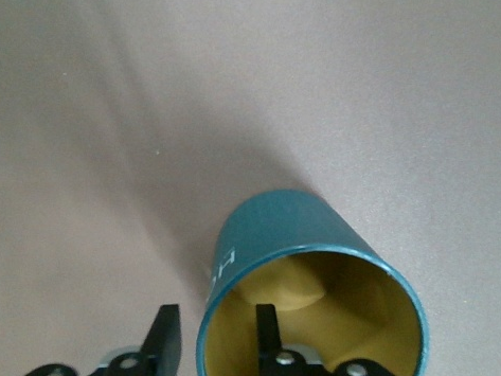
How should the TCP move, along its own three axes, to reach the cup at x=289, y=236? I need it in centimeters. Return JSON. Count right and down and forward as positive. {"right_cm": 2.7, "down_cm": -3.8, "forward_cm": -0.7}
